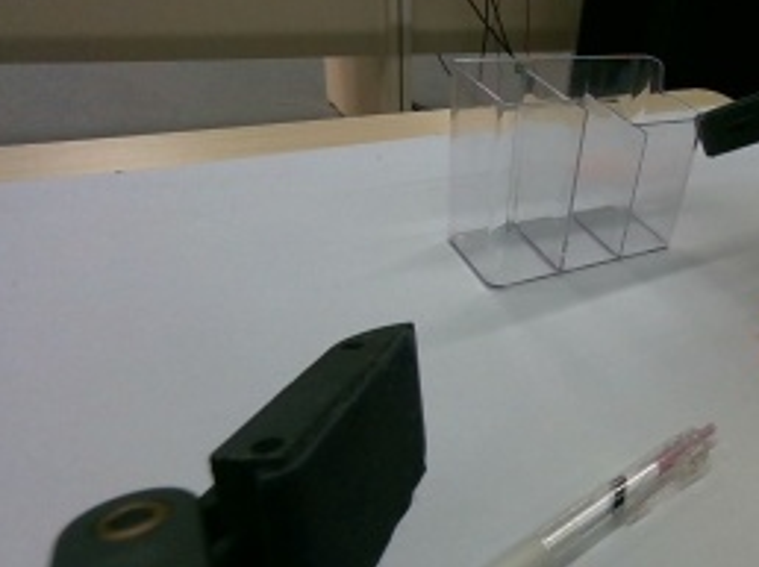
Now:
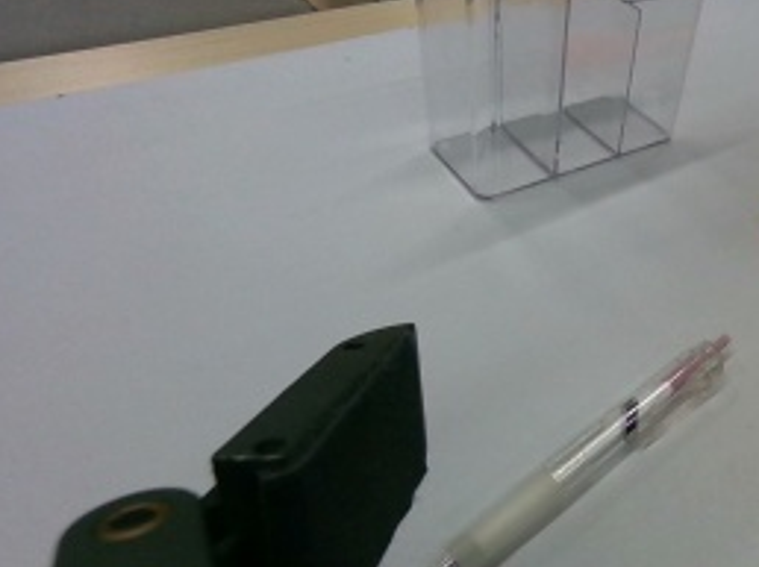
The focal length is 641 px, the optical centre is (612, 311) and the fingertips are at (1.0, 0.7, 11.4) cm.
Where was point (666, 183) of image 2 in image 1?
[662, 285]
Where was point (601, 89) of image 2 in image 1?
[607, 199]
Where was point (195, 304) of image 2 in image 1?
[218, 361]
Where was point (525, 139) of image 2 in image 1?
[535, 238]
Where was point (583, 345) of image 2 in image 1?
[578, 424]
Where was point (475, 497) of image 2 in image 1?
[466, 559]
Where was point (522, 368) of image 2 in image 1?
[519, 442]
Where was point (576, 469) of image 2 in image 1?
[565, 537]
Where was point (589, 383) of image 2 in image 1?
[581, 460]
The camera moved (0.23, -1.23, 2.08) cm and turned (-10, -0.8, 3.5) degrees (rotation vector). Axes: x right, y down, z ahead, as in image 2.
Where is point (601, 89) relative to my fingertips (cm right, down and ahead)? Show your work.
Match in image 1: (607, 199)
Lens distortion: small, but there's too little parallax to triangulate reliably
Depth by eye ≈ 30.7 cm
Right of the camera = (x - centre x) × depth / focal length = (601 - 612) × 30.7 / 641 = -0.5 cm
Down from the camera = (y - centre y) × depth / focal length = (89 - 311) × 30.7 / 641 = -10.6 cm
Offset = (right, down, depth) - fingertips = (-0.5, -10.6, 30.7) - (1.0, 0.7, 11.4) = (-1.5, -11.3, 19.3) cm
Between the fingers? no
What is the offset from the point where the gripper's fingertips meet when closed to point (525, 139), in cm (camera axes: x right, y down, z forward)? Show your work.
Match in image 1: (535, 238)
Lens distortion: small, but there's too little parallax to triangulate reliably
Depth by eye ≈ 29.9 cm
Right of the camera = (x - centre x) × depth / focal length = (525 - 612) × 29.9 / 641 = -4.1 cm
Down from the camera = (y - centre y) × depth / focal length = (139 - 311) × 29.9 / 641 = -8.0 cm
Offset = (right, down, depth) - fingertips = (-4.1, -8.0, 29.9) - (1.0, 0.7, 11.4) = (-5.1, -8.7, 18.5) cm
Between the fingers? no
